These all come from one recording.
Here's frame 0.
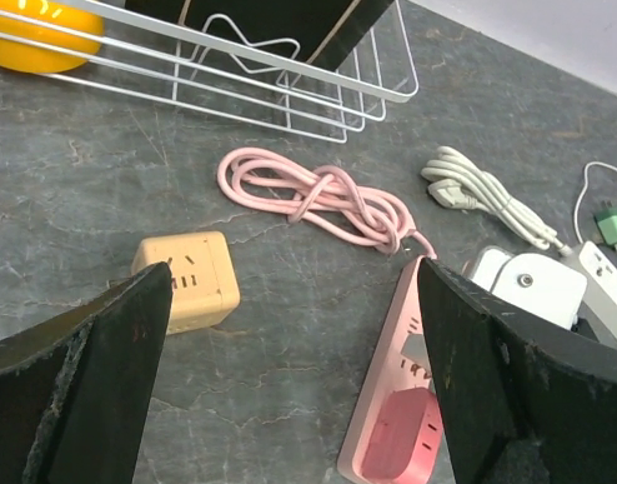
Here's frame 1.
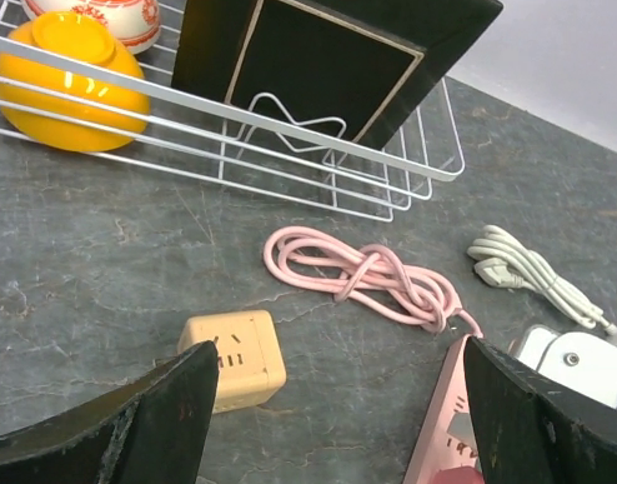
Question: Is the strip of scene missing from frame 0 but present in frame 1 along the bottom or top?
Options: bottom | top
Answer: top

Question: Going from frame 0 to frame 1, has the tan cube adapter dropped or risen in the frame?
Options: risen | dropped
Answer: dropped

